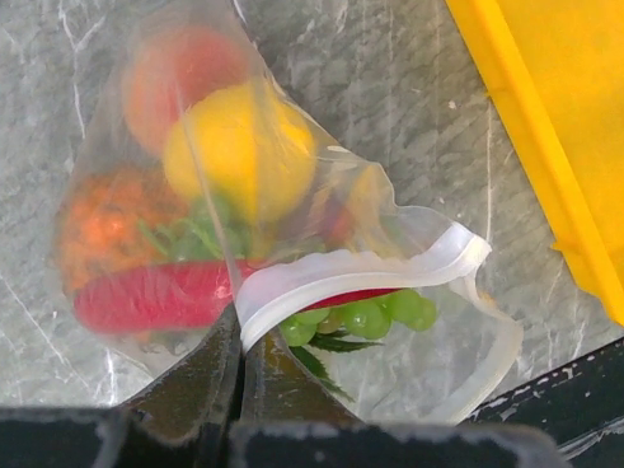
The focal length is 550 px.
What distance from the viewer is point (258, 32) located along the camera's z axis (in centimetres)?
37.4

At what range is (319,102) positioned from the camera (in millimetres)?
386

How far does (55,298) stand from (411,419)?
11.01 inches

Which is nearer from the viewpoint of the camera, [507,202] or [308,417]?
[308,417]

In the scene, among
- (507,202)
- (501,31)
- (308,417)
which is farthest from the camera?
(507,202)

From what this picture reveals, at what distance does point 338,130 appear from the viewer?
0.39m

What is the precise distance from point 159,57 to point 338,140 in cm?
13.3

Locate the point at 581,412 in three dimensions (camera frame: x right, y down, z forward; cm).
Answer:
(21.6, 14.4, 45.1)

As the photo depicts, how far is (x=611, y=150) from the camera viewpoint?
428mm

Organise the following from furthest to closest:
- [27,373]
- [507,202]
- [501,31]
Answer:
[507,202] > [27,373] > [501,31]

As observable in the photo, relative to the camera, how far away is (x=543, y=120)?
0.35 metres

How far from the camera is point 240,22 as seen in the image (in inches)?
14.59

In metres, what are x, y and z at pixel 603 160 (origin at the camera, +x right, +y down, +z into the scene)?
(0.218, -0.055, 0.428)

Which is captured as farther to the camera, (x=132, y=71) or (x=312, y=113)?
(x=312, y=113)

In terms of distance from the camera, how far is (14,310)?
0.36 meters

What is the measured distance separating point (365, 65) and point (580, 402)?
1.034 ft

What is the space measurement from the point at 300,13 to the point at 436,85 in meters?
0.11

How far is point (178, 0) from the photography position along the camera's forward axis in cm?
36.2

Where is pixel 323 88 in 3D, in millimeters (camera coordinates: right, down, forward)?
(7, -101, 386)

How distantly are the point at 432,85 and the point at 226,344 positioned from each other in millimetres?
334

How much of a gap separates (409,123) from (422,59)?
4.6cm

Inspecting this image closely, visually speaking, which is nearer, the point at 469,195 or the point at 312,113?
the point at 312,113

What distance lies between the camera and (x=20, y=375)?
370 mm
